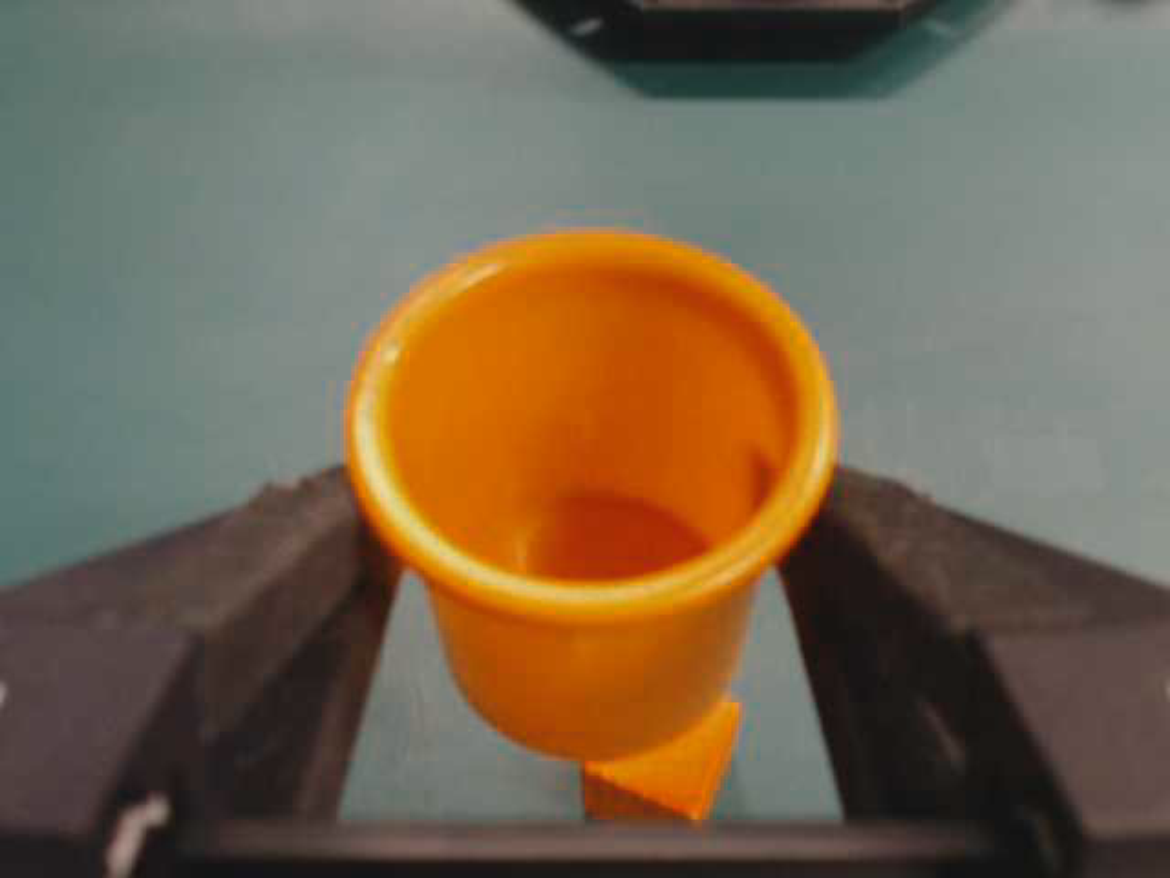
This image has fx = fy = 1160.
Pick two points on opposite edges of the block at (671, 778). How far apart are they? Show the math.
Actual size ≈ 3.1 cm
Opposite edges: (594, 813), (732, 751)
Size in the image = √((732 - 594)² + (813 - 751)²) = 151 px
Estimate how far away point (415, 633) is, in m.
0.27
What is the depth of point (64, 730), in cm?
9.0
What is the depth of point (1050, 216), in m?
0.35
